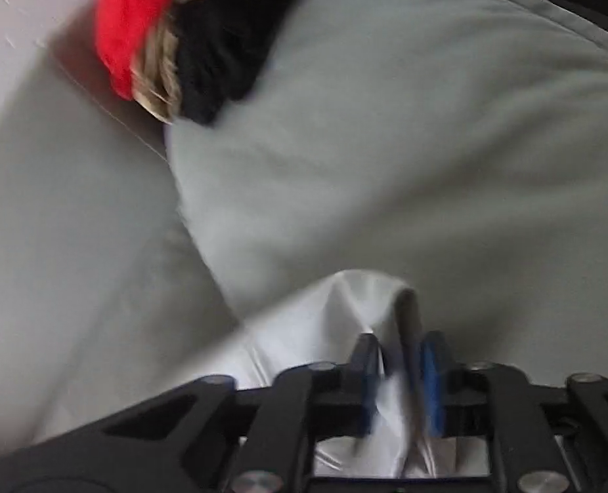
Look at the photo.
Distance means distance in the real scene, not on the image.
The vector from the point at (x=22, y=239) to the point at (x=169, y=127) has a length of 22.7 centimetres.
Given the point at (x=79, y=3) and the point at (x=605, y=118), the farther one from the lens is the point at (x=79, y=3).
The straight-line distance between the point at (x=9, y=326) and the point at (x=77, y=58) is 33.9 centimetres.
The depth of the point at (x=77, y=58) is 48.2 centimetres.
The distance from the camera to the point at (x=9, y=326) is 55.1 centimetres.
